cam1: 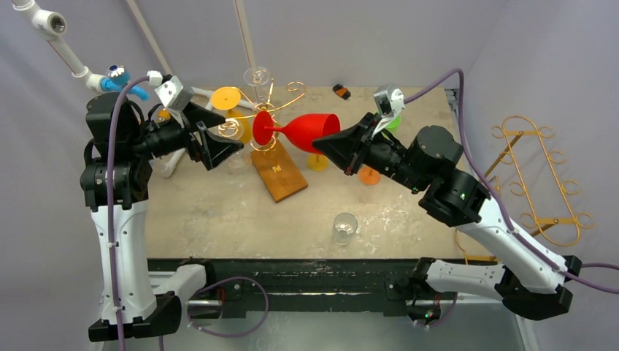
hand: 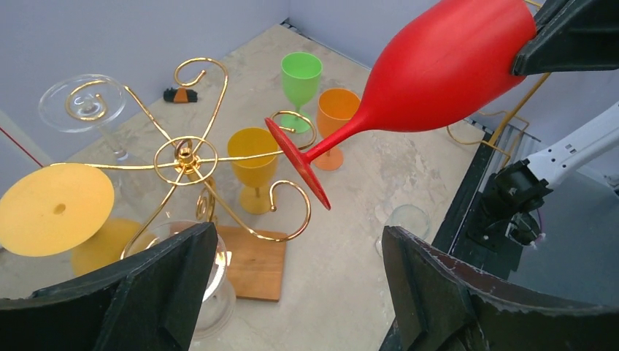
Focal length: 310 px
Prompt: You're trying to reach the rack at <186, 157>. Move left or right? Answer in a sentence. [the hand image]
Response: I'm going with left.

